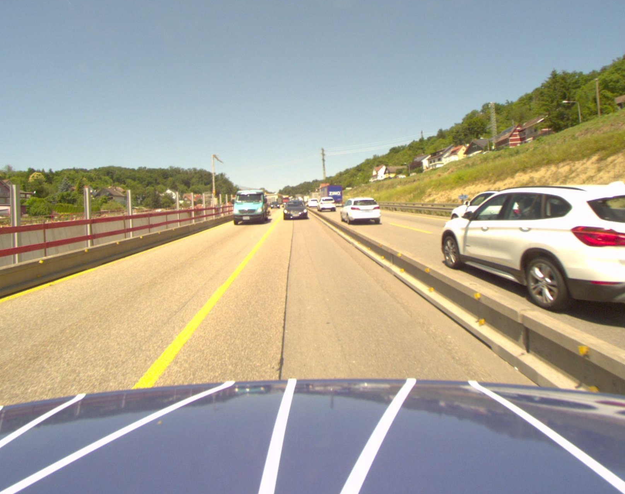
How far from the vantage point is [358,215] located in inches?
700

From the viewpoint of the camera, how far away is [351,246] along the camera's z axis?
37.2 feet

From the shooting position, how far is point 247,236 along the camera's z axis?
52.9 feet

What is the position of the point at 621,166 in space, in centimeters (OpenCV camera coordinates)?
(1591, -426, 1879)

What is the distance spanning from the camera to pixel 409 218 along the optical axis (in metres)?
25.5

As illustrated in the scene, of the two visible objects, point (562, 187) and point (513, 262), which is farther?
point (562, 187)

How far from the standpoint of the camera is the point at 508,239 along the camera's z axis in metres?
5.47

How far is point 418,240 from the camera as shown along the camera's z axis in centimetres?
1324

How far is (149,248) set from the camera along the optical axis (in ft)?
39.0

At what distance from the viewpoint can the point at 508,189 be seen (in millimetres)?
26189

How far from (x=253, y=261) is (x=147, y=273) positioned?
8.72 ft

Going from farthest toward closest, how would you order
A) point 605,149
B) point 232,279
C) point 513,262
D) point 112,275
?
point 605,149
point 112,275
point 232,279
point 513,262

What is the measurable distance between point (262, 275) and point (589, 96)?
269ft

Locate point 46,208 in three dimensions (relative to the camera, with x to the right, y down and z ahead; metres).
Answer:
(-56.88, -8.15, 71.34)

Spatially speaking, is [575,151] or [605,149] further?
[575,151]

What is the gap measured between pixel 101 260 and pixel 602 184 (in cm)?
2251

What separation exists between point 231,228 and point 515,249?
17489mm

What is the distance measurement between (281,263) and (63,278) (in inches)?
193

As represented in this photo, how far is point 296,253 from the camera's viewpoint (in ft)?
34.9

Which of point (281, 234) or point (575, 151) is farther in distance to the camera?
point (575, 151)

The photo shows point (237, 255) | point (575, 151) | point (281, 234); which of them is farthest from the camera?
point (575, 151)

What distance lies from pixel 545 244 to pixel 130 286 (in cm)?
716

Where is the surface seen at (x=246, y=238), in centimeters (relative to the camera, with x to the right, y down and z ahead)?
(-290, -39, 1514)
